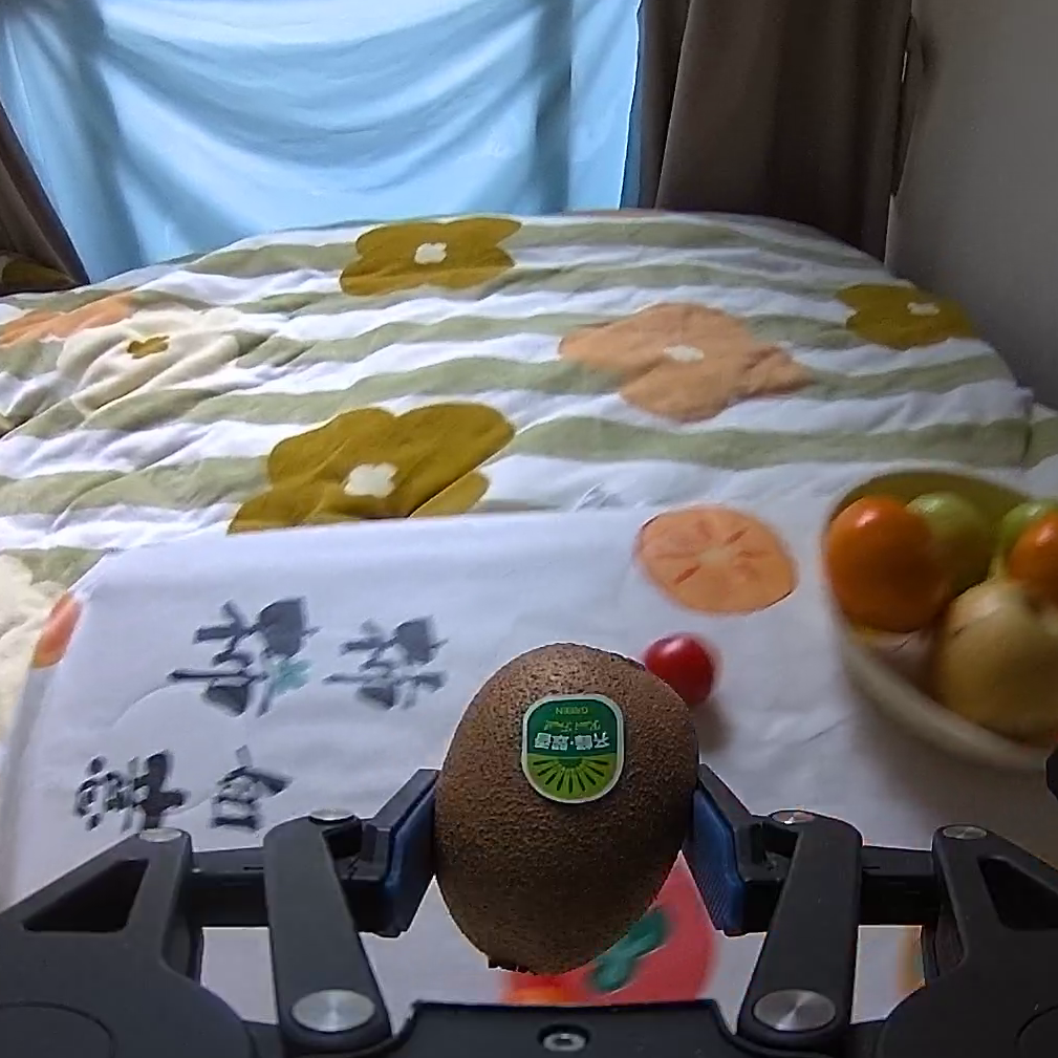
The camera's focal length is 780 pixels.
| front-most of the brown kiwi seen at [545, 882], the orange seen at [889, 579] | the brown kiwi |
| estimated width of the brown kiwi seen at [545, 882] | 4 centimetres |
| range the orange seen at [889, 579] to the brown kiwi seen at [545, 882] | 24 centimetres |
